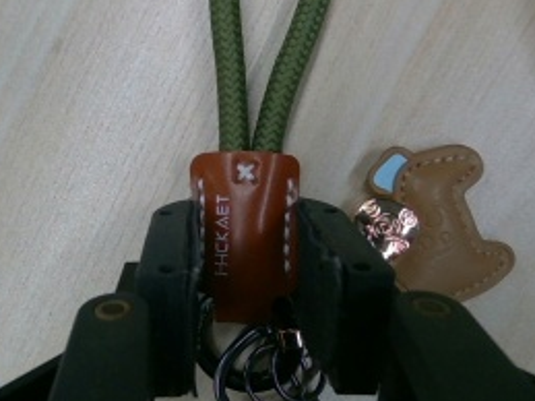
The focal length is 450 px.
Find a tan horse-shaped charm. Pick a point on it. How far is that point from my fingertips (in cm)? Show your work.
Where the fingertips would meet: pixel (246, 234), depth: about 11.4 cm
Tan horse-shaped charm: pixel (436, 226), depth: about 10.8 cm
Forward = object depth - fingertip depth = 10.8 - 11.4 = -0.6 cm
Right of the fingertips: about 4.6 cm
Down from the fingertips: about -0.2 cm
Total distance = sqrt(forward^2 + right^2 + down^2) = sqrt((-0.6)^2 + 4.6^2 + (-0.2)^2) = 4.6 cm
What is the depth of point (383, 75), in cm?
11.1
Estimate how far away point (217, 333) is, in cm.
9.5
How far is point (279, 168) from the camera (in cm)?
8.7
